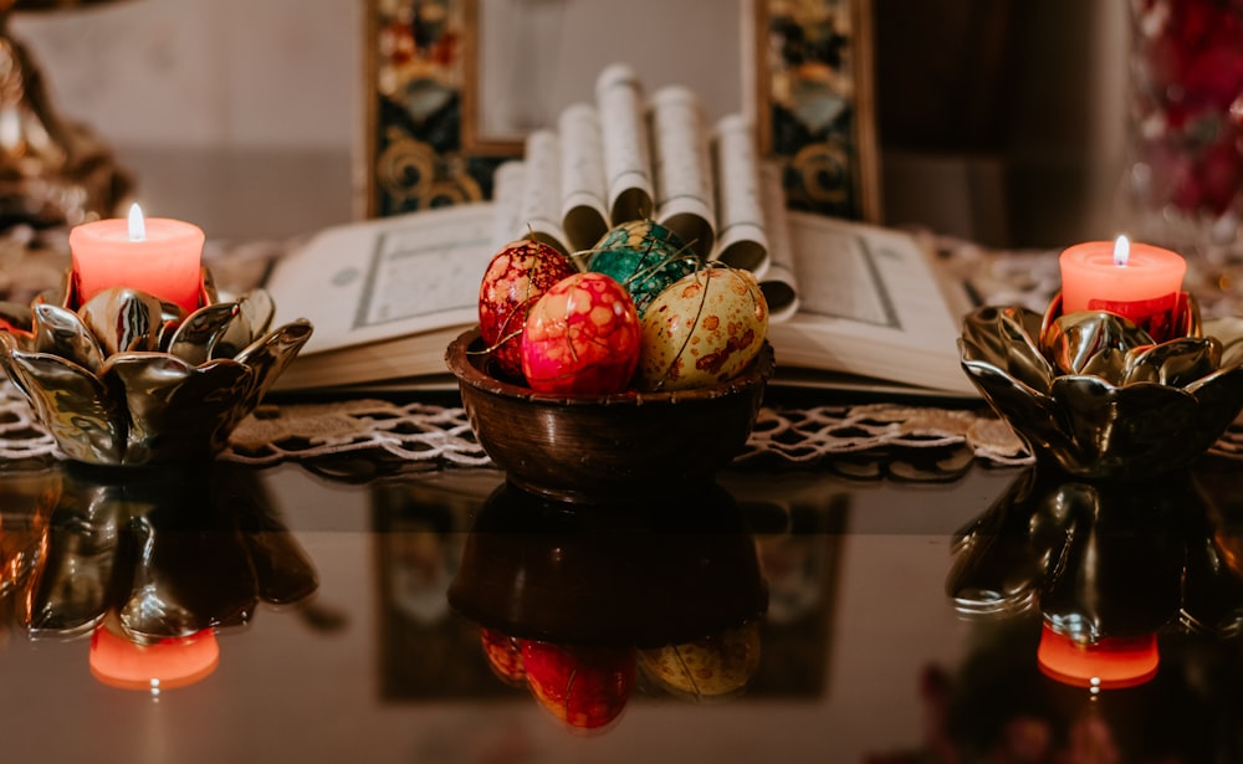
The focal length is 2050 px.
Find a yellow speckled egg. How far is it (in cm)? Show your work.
Position in the image: (702, 329)
Edge pixels: (638, 383), (757, 283)
Apparent size = √((757 - 638)² + (383 - 283)²) = 155 px
Real size ≈ 5.6 cm
Distance from the camera = focal length · real size / apparent size = 2050 · 5.6 / 155 = 74.1 cm
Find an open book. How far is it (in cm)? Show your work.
Position in the image: (450, 252)
Edge pixels: (271, 292), (962, 312)
Apparent size = √((962 - 271)² + (312 - 292)²) = 691 px
Real size ≈ 30.9 cm
Distance from the camera = focal length · real size / apparent size = 2050 · 30.9 / 691 = 91.7 cm
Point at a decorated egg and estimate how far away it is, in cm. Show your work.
Position in the image: (516, 296)
Edge pixels: (492, 359), (536, 241)
Apparent size = √((536 - 492)² + (359 - 241)²) = 126 px
Real size ≈ 4.7 cm
Distance from the camera = focal length · real size / apparent size = 2050 · 4.7 / 126 = 76.5 cm
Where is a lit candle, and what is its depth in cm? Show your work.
Position in the image: (139, 257)
Edge pixels: (70, 250), (200, 265)
Apparent size = √((200 - 70)² + (265 - 250)²) = 131 px
Real size ≈ 5.1 cm
Distance from the camera = focal length · real size / apparent size = 2050 · 5.1 / 131 = 79.8 cm
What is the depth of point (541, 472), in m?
0.750
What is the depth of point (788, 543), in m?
0.748
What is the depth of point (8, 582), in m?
0.709
